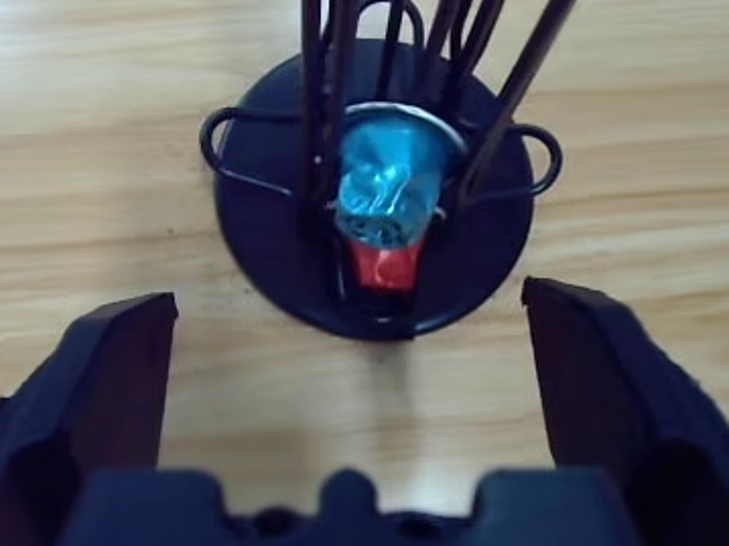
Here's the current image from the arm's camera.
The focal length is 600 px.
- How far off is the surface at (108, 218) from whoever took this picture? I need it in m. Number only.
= 0.20
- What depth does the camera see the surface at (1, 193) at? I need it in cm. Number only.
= 20
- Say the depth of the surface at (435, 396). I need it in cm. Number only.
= 20
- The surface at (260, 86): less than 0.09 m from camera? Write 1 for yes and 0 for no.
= 0
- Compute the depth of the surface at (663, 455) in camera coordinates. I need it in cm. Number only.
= 8
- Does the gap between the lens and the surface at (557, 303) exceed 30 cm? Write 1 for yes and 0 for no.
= 0
